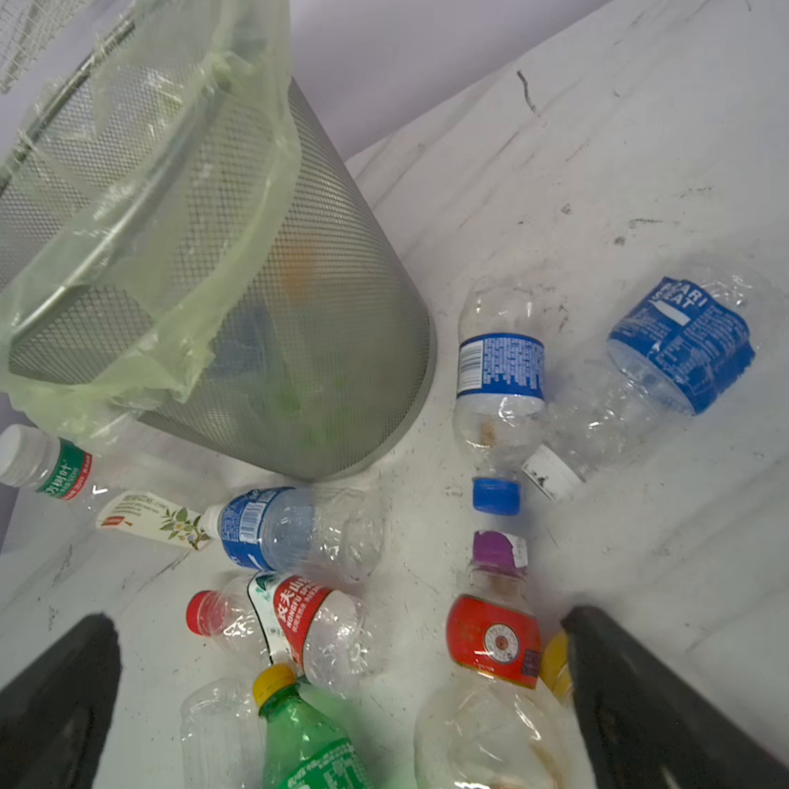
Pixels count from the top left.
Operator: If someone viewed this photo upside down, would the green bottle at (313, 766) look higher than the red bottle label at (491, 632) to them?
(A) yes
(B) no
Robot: A
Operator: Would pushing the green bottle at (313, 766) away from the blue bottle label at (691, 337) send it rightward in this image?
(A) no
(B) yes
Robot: A
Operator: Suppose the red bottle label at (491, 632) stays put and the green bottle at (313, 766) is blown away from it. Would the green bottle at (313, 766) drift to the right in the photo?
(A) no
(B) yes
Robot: A
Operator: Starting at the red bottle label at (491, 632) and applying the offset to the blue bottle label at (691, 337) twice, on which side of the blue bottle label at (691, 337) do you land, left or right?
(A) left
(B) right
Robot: B
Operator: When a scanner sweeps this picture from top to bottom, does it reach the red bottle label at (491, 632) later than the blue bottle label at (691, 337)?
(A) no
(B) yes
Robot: B
